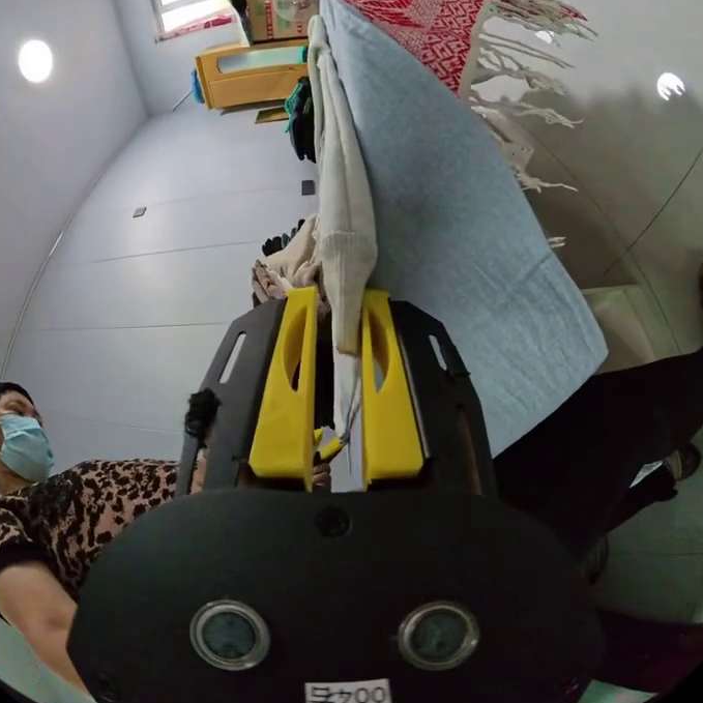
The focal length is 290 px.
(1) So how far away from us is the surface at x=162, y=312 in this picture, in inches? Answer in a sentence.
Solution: The estimated depth of the surface at x=162, y=312 from the camera is 61.4 in.
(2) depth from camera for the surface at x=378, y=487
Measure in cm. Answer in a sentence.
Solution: The distance between the lens and the surface at x=378, y=487 is 6.7 cm.
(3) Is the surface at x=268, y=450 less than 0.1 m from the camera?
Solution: Yes.
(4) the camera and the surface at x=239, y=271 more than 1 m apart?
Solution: Yes.
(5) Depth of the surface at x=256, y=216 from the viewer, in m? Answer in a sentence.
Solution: Relative to the camera, the surface at x=256, y=216 sits at a depth of 1.899 m.
